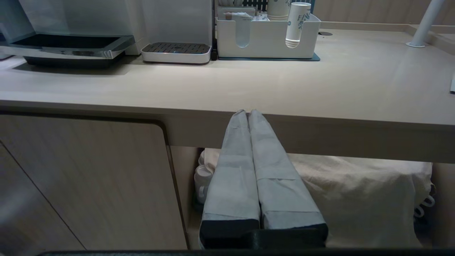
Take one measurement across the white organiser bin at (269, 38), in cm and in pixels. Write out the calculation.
True size ≈ 9.9 cm
Edge pixels: (269, 21), (269, 58)
Size in the image = 58 − 21 = 37 px
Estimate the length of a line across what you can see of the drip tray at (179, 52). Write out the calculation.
True size ≈ 18.7 cm
Edge pixels: (141, 51), (209, 54)
Size in the image = √((209 − 141)² + (54 − 51)²) = 68 px
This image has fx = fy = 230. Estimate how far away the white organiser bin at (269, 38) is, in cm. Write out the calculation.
Distance = focal length × true size ÷ size in the image = 230 × 9.9 ÷ 37 = 61.5 cm
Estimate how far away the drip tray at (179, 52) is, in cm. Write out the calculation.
Distance = focal length × true size ÷ size in the image = 230 × 18.7 ÷ 68 = 63.2 cm
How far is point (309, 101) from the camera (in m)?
0.481
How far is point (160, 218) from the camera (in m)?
0.695
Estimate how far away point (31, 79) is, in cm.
55.7
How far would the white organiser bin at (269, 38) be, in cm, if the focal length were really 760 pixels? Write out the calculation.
Distance = focal length × true size ÷ size in the image = 760 × 9.9 ÷ 37 = 203.4 cm
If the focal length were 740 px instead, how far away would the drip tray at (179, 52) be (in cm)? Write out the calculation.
Distance = focal length × true size ÷ size in the image = 740 × 18.7 ÷ 68 = 203.5 cm
